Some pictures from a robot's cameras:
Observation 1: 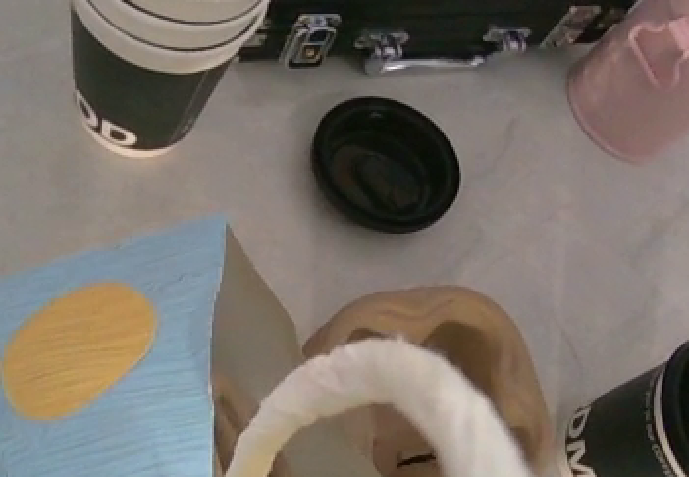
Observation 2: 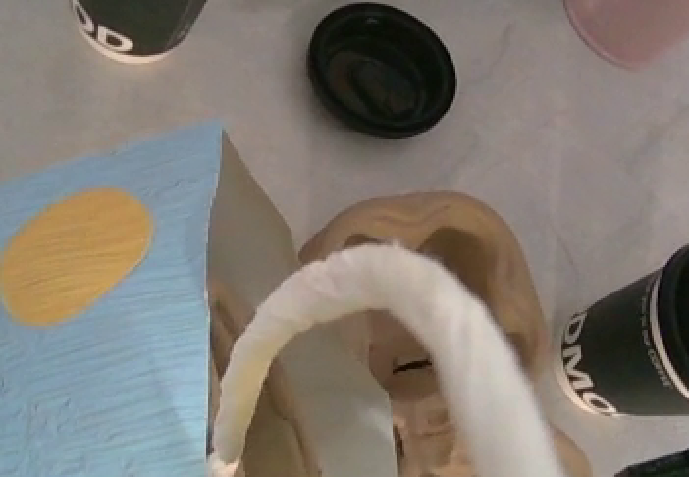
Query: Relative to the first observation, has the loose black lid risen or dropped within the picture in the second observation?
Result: Risen.
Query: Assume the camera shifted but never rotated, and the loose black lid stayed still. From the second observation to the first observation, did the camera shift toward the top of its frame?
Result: Yes.
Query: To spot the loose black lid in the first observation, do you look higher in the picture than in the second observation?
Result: No.
